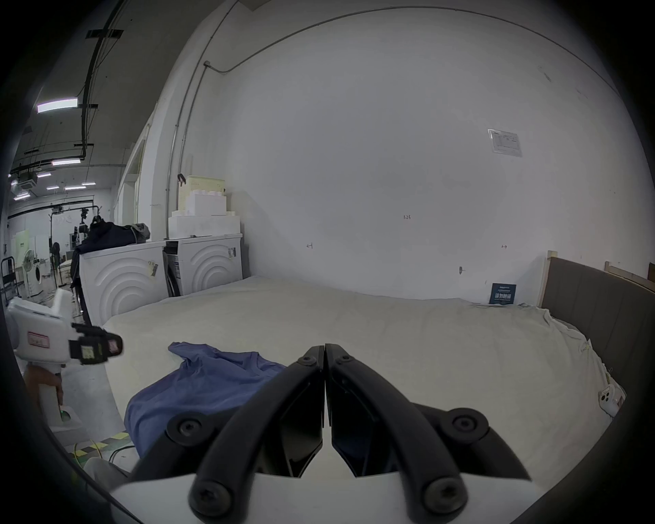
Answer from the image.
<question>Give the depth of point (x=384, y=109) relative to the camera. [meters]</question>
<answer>0.958</answer>
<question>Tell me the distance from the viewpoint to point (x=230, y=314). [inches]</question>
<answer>30.3</answer>
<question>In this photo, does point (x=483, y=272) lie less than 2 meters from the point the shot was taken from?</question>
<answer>Yes.</answer>
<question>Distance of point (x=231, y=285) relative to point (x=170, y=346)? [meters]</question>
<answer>0.741</answer>
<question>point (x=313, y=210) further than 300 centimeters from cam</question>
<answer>No.</answer>
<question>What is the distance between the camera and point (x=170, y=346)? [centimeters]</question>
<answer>47.4</answer>
